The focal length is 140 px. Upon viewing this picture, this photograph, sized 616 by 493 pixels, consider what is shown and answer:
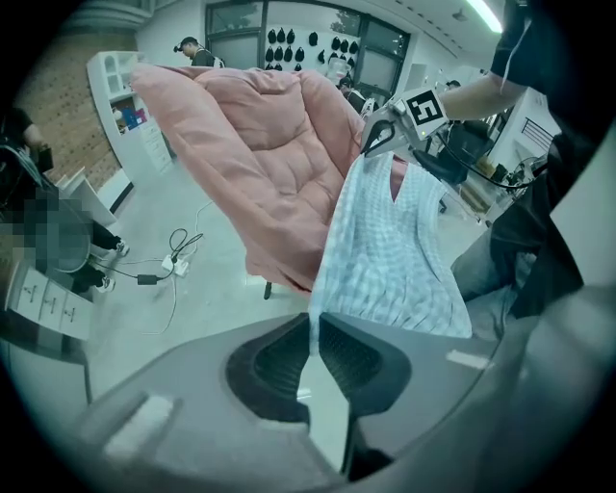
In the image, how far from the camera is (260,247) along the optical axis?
0.521ft

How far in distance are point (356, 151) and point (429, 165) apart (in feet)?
4.189

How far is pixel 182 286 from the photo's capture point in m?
0.665

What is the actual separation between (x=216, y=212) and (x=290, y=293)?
2.808 feet

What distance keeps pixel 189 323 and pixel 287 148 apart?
35.70 inches

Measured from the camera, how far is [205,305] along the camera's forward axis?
0.633 meters

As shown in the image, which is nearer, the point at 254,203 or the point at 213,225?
the point at 254,203

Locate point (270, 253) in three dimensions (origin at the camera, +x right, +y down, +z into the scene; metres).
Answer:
(-0.044, 0.013, 0.159)

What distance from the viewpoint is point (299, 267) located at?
16.7cm

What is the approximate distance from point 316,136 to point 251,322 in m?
0.845

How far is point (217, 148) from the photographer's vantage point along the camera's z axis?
0.408 feet

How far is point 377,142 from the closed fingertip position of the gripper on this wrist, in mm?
369

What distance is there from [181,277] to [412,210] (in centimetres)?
116.4

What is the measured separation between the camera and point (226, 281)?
728mm

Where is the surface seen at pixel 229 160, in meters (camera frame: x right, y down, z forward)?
(-0.087, -0.088, 0.132)

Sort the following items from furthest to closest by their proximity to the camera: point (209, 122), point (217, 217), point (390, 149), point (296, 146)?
point (217, 217), point (296, 146), point (390, 149), point (209, 122)

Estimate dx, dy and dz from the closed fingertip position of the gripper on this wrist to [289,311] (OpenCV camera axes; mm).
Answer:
(-114, 292, 570)

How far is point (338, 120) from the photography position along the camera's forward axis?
43.0 centimetres

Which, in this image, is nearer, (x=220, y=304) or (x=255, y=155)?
(x=255, y=155)

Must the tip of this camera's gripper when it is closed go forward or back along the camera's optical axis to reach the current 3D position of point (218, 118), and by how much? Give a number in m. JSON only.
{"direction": "forward", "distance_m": 0.026}

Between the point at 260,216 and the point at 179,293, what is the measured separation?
2.989ft

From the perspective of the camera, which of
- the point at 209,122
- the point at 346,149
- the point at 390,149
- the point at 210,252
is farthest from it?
the point at 210,252

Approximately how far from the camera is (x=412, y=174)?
1.429 ft

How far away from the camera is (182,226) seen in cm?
90.2

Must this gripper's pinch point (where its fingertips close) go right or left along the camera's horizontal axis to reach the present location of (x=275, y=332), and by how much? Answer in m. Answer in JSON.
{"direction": "left", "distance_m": 0.029}

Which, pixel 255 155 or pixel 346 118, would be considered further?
pixel 346 118

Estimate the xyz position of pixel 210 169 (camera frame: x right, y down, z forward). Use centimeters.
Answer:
(-10.3, -7.4, 12.3)
